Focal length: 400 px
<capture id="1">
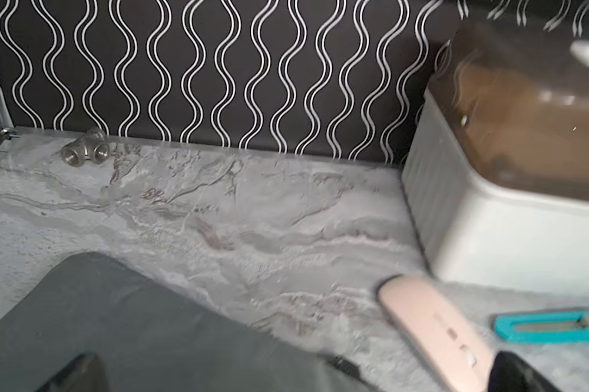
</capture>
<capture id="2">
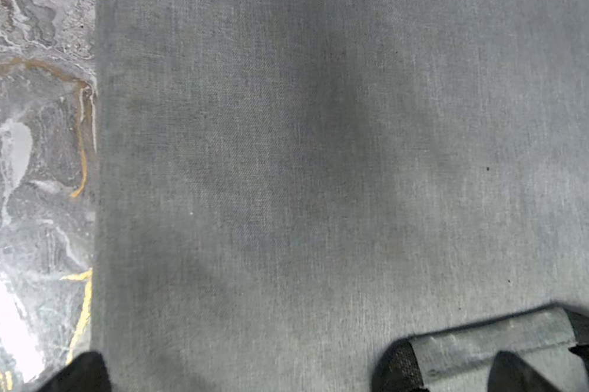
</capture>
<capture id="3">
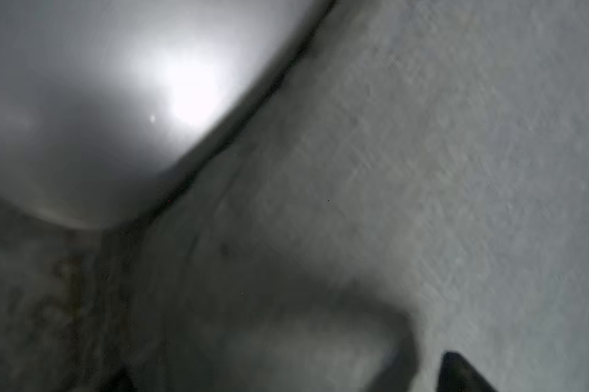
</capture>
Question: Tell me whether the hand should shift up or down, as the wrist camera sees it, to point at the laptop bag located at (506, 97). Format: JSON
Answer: {"answer": "up"}

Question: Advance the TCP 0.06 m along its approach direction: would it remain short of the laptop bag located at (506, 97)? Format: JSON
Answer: {"answer": false}

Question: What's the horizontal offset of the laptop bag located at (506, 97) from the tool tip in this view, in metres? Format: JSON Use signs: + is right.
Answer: {"right_m": 0.058}

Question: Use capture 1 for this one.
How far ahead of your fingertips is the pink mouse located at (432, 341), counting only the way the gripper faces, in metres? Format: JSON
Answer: {"answer_m": 0.188}

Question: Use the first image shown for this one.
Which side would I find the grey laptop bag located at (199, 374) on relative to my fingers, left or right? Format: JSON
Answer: {"answer": "left"}

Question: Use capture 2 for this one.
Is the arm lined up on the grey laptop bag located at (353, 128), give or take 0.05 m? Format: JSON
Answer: {"answer": true}

